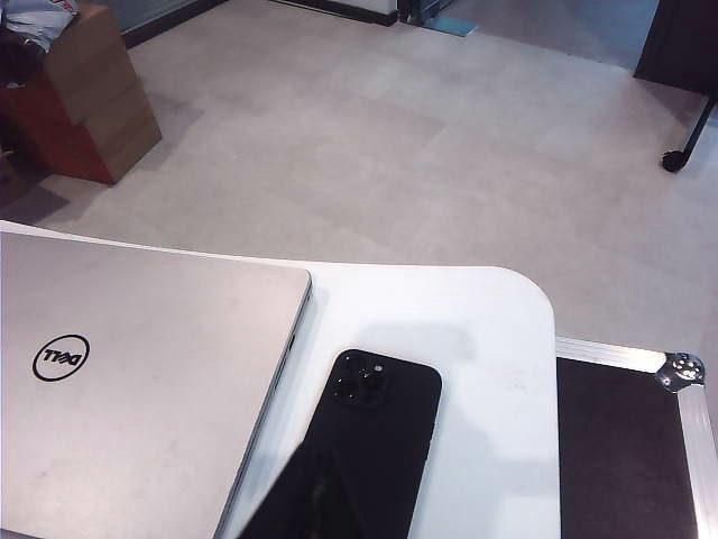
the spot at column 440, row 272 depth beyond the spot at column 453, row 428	10 centimeters
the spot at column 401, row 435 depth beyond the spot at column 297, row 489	25 centimeters
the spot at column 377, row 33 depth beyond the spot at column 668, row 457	186 centimeters
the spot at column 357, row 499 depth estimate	31 centimeters
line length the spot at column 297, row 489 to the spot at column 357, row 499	25 centimeters
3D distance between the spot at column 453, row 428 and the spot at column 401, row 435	4 centimeters
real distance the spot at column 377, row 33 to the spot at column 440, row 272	221 centimeters
